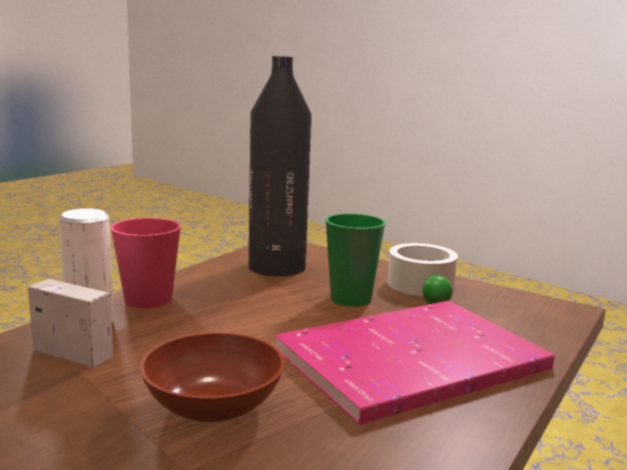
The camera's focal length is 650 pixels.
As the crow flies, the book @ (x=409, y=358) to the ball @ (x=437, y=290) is 18.9 cm.
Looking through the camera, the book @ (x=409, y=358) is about 67.3 cm away.
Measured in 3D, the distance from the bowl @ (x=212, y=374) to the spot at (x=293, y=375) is 8.3 cm.
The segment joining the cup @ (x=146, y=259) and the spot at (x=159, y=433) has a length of 28.4 cm.
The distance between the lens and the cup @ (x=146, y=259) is 79.1 cm.
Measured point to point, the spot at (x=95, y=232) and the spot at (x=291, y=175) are 30.1 cm apart.
